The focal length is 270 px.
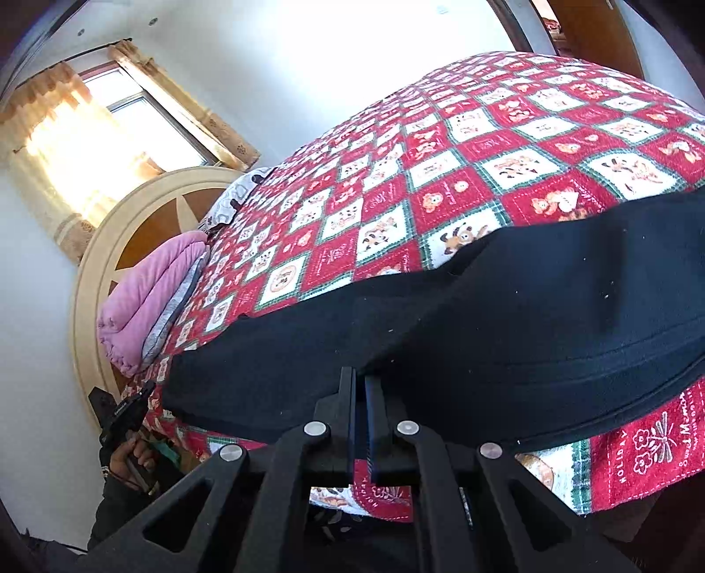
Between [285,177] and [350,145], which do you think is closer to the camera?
[350,145]

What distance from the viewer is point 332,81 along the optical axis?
169.7 centimetres

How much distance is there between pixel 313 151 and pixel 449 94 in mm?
662

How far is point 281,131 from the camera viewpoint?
2063 millimetres

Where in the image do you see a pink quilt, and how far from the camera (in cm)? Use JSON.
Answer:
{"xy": [141, 300], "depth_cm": 68.0}

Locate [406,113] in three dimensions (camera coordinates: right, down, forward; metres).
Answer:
(0.149, -0.556, 0.644)

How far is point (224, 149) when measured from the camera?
62.31 inches

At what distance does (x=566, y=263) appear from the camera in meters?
0.14

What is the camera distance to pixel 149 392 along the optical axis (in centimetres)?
40.4

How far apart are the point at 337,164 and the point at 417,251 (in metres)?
0.51

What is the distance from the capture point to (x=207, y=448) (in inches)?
13.22

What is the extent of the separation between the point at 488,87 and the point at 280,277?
0.67 meters

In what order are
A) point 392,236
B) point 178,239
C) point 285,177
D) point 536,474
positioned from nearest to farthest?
point 536,474, point 392,236, point 178,239, point 285,177

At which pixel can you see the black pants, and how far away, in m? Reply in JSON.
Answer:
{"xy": [506, 308], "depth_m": 0.150}

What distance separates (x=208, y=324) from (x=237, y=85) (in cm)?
241.2

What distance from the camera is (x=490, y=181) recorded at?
25.2 cm

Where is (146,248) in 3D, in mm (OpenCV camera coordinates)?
(-1045, -274, 1042)

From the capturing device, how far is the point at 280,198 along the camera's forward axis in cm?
76.6

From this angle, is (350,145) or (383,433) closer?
(383,433)
